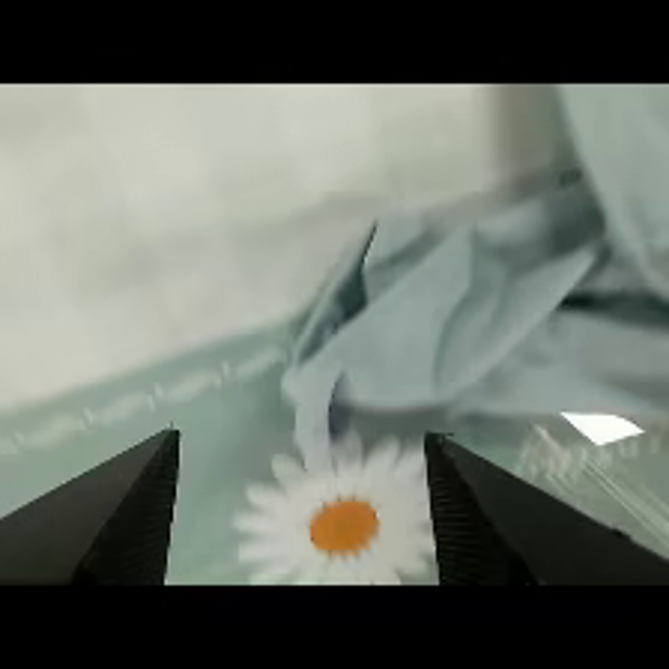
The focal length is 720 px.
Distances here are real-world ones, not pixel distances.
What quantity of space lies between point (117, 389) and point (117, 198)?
0.093 meters

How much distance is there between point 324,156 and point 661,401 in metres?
0.235

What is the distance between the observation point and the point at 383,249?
35.3 centimetres

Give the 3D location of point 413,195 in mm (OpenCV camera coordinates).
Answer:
(49, -73, 346)

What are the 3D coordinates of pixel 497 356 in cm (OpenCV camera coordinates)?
(9.8, 0.6, 38.0)

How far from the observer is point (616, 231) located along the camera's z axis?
36.5 cm

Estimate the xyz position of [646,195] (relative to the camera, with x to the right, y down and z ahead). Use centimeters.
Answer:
(16.9, -7.6, 36.1)

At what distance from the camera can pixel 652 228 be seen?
14.43 inches

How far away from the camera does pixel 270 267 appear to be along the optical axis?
348 millimetres

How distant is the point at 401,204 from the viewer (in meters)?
0.347

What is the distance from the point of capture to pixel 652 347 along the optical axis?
1.280ft

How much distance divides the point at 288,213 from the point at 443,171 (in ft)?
0.254

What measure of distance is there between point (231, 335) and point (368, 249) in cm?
8.0

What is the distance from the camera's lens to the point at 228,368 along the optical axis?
36.0 cm

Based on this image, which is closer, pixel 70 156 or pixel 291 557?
pixel 70 156

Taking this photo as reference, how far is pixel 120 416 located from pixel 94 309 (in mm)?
57

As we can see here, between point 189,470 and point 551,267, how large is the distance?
21.4cm

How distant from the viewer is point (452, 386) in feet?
1.252

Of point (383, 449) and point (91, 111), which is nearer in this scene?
point (91, 111)

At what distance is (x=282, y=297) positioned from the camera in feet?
1.159
